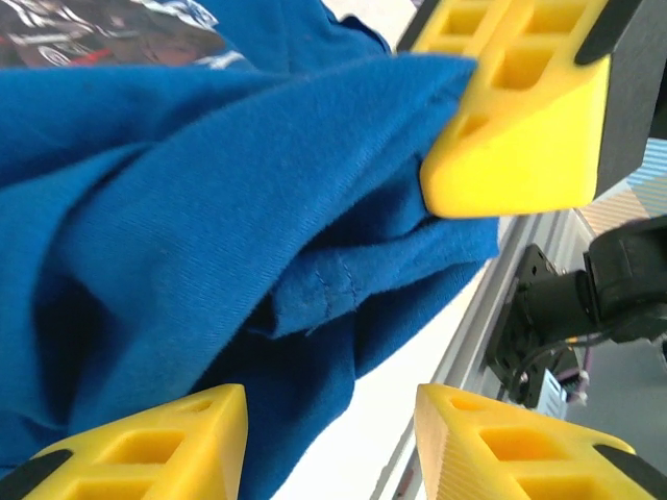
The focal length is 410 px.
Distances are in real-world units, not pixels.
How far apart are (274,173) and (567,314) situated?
0.381 m

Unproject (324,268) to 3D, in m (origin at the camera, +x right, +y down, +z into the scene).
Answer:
(-0.001, 0.004, 0.091)

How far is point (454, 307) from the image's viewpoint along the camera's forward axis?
0.360 metres

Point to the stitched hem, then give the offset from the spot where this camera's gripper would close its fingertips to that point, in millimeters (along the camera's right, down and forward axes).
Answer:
(322, 291), offset (-2, -26, -1)

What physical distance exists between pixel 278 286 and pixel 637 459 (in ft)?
0.224

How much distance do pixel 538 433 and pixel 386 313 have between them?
5.0 cm

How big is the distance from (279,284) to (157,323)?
2.6 cm

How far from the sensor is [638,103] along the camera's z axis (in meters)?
0.086

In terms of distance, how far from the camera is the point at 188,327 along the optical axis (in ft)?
0.255

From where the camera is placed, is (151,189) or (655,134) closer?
(151,189)

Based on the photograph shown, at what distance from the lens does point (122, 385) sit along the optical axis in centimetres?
8.3

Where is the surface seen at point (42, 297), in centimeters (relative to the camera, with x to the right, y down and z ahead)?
(-6.1, 1.0, 8.7)

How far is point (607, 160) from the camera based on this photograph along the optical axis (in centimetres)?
8.6

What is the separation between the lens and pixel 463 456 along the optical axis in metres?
0.064

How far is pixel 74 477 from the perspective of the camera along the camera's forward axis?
5.7cm

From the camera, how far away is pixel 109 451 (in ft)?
0.211

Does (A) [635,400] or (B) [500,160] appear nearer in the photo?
(B) [500,160]

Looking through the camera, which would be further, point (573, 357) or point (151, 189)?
point (573, 357)
